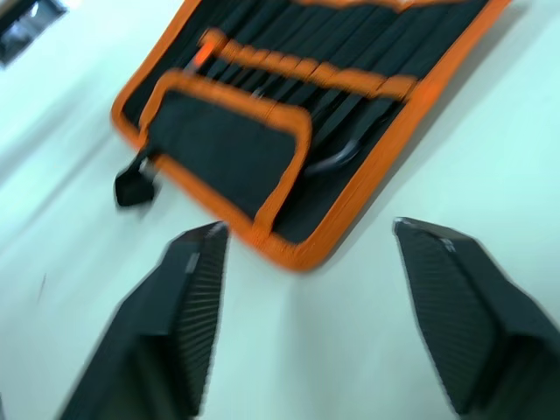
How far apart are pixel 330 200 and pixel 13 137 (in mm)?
395

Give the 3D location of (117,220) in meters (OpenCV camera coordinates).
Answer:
(-0.101, 0.008, 0.210)

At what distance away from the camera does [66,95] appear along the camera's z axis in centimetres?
37.1

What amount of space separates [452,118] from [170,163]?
0.15m

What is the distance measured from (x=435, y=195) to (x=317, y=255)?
0.05 metres

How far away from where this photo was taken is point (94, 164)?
0.26 metres

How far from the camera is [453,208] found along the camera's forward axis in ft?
0.40

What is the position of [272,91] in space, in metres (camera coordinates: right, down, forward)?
(-0.005, -0.066, 0.195)

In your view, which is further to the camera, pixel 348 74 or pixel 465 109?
pixel 348 74

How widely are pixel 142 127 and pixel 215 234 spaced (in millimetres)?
173

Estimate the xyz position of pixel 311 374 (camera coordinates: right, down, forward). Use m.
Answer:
(0.010, 0.055, 0.112)

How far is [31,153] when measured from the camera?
1.080 ft

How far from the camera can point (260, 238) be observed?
152 mm

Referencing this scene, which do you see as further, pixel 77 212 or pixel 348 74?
pixel 77 212

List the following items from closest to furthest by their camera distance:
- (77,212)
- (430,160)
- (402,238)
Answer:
(402,238)
(430,160)
(77,212)

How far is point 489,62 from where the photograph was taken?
0.481 ft

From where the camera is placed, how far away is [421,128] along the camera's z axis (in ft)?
0.48

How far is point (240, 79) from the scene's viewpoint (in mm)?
213

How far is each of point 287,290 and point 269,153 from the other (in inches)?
2.80

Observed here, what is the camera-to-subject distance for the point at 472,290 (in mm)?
63

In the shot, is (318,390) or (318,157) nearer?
(318,390)

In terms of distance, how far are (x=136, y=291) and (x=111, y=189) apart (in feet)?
0.62

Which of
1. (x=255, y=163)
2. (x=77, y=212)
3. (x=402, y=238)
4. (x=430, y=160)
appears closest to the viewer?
(x=402, y=238)
